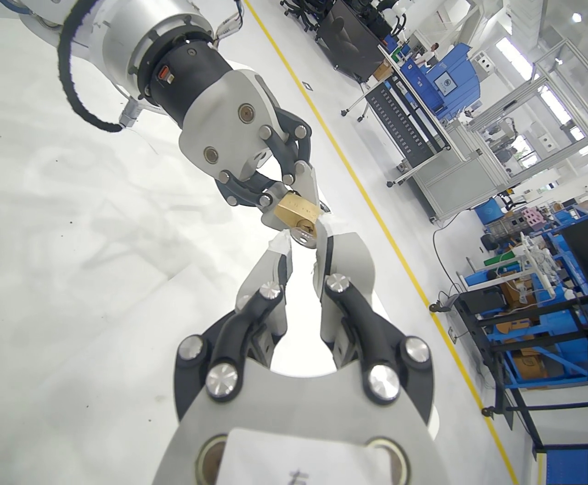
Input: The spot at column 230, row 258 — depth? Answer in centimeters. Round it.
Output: 33 centimeters
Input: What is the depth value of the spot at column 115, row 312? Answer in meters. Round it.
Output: 0.23 meters
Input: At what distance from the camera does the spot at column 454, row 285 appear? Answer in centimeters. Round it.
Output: 239 centimeters
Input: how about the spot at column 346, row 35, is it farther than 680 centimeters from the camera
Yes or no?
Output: No
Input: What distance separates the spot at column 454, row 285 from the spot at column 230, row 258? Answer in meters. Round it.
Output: 2.87 meters
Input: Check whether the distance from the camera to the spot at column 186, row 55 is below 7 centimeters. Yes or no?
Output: No
